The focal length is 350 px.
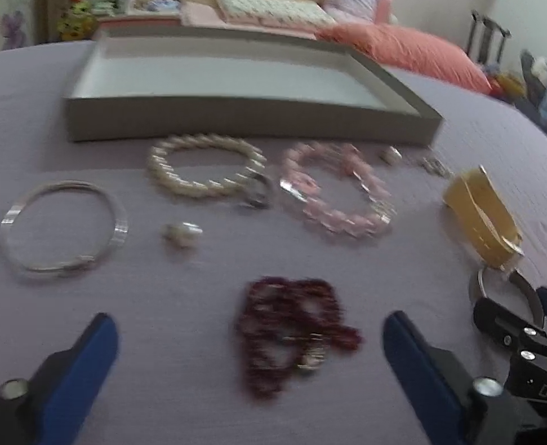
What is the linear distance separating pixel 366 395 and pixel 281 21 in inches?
75.61

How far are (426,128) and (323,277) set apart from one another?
0.210 meters

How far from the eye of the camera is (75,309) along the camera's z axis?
134 mm

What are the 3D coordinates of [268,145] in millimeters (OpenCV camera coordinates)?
(-3, -58, 257)

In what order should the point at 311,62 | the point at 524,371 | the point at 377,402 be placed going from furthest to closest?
the point at 311,62
the point at 377,402
the point at 524,371

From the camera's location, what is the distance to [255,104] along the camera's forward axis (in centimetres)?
23.7

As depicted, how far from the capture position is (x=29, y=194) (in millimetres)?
173

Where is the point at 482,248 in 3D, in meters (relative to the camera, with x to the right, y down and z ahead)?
(0.145, 0.018, 0.208)

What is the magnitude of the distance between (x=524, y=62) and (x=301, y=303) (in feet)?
8.201

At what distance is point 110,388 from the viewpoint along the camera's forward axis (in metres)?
0.114

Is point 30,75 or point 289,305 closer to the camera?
point 289,305

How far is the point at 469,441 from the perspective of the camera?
5.7 centimetres

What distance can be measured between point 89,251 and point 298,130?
17.9 centimetres

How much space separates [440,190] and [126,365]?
264 mm

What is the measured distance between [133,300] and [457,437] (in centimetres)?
13.7

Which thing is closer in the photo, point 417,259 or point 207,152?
point 417,259

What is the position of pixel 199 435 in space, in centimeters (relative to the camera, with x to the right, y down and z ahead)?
(-2.7, 8.0, 11.1)

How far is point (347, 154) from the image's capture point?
0.254 metres

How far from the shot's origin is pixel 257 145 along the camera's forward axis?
254 mm

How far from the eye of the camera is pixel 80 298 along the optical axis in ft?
0.455

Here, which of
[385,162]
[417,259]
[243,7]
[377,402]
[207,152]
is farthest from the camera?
[243,7]

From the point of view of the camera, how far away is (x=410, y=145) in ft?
1.041

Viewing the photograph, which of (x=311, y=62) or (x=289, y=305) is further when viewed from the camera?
(x=311, y=62)
